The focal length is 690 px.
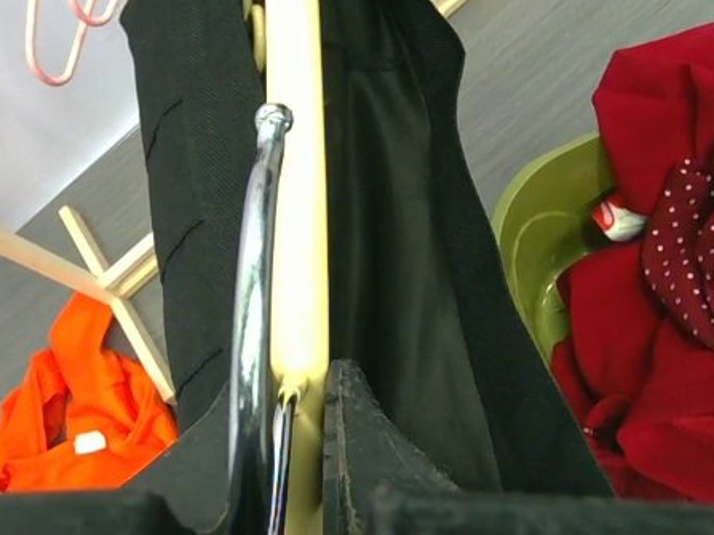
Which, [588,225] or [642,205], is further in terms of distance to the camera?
[588,225]

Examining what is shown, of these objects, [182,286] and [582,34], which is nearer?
[182,286]

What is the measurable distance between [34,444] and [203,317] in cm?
51.2

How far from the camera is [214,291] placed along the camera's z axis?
198mm

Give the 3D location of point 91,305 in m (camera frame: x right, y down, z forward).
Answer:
(-0.268, 0.039, 0.677)

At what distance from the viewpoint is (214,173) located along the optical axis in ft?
0.654

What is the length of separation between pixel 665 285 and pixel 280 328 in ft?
1.247

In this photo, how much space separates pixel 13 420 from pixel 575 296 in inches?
20.39

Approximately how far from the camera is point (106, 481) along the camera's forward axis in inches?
23.49

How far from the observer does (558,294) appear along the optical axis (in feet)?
1.692

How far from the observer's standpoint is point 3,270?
78.0 centimetres

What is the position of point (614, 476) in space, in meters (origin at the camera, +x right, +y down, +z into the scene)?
(0.146, 0.119, 0.406)

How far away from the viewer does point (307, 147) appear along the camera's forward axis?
0.128 m

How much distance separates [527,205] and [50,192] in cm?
58.5

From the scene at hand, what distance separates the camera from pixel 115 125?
0.781 meters

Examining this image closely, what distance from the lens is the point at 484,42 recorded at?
0.676 m

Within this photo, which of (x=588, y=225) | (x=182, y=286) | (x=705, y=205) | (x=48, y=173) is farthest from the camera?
(x=48, y=173)

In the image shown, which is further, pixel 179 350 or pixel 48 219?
pixel 48 219

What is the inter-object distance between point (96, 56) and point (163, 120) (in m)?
0.558

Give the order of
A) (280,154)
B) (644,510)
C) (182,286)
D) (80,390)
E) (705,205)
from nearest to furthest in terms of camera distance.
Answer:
(644,510), (280,154), (182,286), (705,205), (80,390)

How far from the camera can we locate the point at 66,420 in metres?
0.639

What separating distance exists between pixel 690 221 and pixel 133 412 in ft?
1.585

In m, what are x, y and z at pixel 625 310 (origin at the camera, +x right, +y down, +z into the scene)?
(0.174, 0.028, 0.466)
